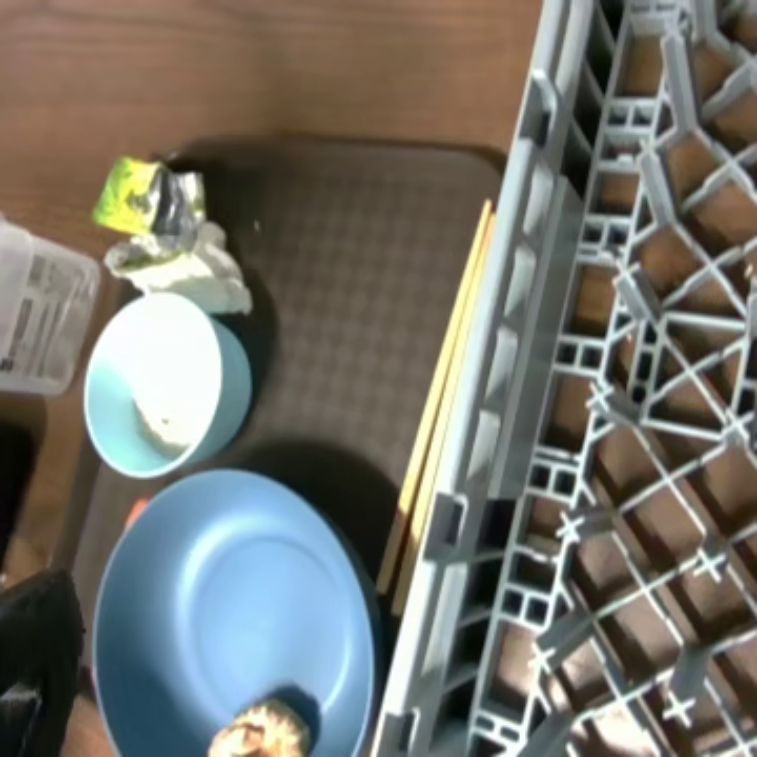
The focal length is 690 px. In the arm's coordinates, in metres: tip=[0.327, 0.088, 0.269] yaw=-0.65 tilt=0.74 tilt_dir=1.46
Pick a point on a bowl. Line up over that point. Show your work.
Bowl: at (169, 356)
Going straight down, the gripper lands at: (659, 540)
Offset right in the picture ≈ -0.316 m
Offset up in the picture ≈ 0.117 m
Picture right, in the arm's axes = (cos(yaw), sin(yaw)) = (cos(-0.65), sin(-0.65)) = (0.796, -0.605)
Picture up, in the arm's axes = (-sin(yaw), cos(yaw)) = (0.605, 0.796)
Move = offset right * picture right + offset up * picture up = -0.316 * (0.796, -0.605) + 0.117 * (0.605, 0.796) = (-0.181, 0.284) m
Goal = tip + move = (0.327, 0.088) + (-0.181, 0.284) = (0.146, 0.372) m
Length of the move = sqrt((-0.181)^2 + 0.284^2) = 0.337 m
Lined up to begin with (within 0.02 m)? 0.337 >= 0.02, so no
